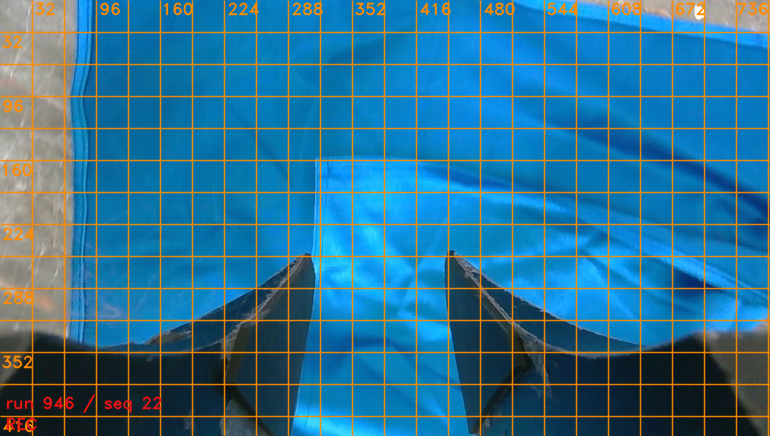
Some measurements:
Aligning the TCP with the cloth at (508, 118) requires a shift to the right.
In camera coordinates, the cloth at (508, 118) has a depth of 23.1 cm.
